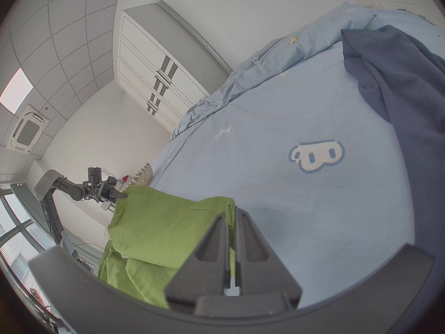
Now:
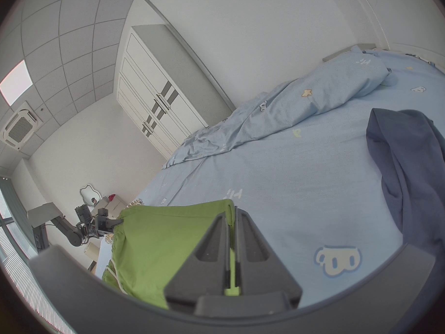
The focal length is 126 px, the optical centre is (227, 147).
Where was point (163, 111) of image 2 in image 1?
[165, 87]
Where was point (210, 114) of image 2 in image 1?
[211, 83]
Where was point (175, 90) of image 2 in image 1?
[174, 64]
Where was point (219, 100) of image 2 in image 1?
[219, 69]
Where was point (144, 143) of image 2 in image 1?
[150, 122]
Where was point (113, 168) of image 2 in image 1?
[124, 151]
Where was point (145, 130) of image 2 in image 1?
[149, 109]
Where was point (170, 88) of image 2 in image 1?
[169, 63]
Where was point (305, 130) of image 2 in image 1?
[291, 71]
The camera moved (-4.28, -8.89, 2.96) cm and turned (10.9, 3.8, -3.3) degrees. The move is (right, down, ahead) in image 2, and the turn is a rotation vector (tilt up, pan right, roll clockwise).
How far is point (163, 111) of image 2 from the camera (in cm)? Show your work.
Same point in image 1: (165, 87)
Lens distortion: too large to triangulate
Estimated depth ≈ 147.2 cm
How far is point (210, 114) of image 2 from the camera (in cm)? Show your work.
Same point in image 1: (211, 83)
Lens distortion: small
Without the rotation = (211, 83) rotated by (-10.9, -3.8, 3.3) degrees = (207, 109)
Shift in y = 109 - 114 = -5 px, too small to triangulate
Estimated depth ≈ 136.7 cm
